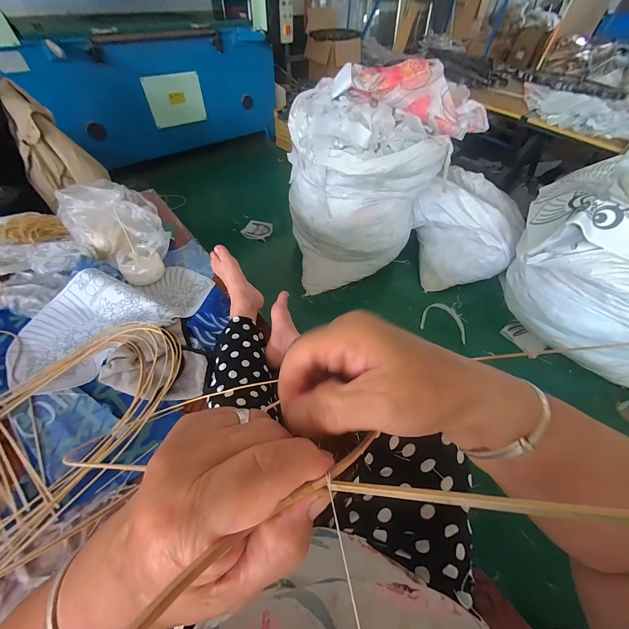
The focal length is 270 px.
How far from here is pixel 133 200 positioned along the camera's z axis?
2.859 ft

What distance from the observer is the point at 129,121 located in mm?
2040

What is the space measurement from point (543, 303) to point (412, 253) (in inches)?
30.95

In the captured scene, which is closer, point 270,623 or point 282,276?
point 270,623

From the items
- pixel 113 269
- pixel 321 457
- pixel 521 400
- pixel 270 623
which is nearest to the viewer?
pixel 321 457

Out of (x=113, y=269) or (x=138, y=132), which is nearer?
(x=113, y=269)

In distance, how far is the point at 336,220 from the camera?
4.504 feet

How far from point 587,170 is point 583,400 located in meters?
1.10

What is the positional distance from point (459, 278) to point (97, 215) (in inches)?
70.27

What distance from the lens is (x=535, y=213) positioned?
1307 millimetres

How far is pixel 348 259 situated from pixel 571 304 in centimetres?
110.9

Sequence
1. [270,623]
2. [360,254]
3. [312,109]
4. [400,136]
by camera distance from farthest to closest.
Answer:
[360,254] > [312,109] > [400,136] > [270,623]

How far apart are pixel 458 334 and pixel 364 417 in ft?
5.42

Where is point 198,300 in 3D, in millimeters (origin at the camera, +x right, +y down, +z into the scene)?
(-336, -41, 779)

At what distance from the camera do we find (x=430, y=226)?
176.3 cm

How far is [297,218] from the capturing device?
5.306 feet

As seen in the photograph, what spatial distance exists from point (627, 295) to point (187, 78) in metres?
3.01

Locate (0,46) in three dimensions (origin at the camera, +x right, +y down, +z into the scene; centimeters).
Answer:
(-170.4, -145.5, 145.5)

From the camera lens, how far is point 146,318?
710 millimetres

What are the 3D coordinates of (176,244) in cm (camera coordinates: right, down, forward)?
(-49.4, -25.0, 95.9)

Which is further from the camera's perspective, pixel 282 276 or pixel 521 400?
pixel 282 276

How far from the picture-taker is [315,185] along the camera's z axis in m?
1.29

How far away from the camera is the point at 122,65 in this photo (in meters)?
1.84
